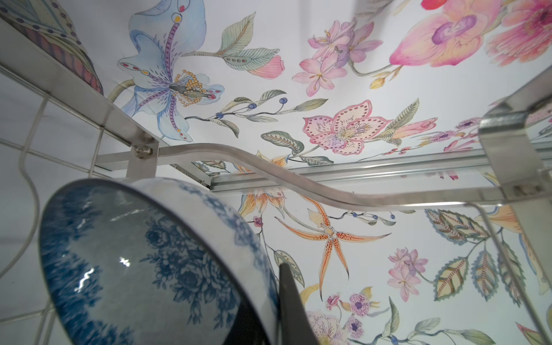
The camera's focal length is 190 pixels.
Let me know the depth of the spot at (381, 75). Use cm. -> 24.7 cm
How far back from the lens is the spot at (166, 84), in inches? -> 9.7 in
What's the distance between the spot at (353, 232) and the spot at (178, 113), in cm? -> 42.5 cm
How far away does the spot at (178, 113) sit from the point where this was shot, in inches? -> 11.7 in
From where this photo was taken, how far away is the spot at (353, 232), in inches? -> 17.4 in
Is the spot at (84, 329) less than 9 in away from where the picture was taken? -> Yes
